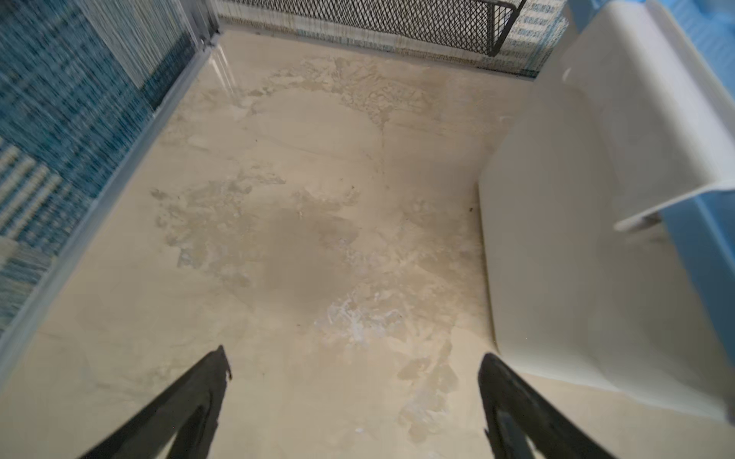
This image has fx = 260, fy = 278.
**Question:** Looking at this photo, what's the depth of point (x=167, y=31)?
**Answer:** Depth: 372 mm.

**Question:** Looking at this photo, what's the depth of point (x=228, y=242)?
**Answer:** Depth: 247 mm.

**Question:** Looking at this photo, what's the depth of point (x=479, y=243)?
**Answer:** Depth: 260 mm.

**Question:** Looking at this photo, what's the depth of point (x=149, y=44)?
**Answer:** Depth: 347 mm.

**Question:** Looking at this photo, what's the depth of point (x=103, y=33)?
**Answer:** Depth: 288 mm.

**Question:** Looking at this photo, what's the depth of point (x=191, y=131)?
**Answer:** Depth: 301 mm.

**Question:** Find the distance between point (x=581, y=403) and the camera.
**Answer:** I'd estimate 207 mm.

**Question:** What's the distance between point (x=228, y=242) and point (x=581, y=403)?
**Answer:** roughly 328 mm

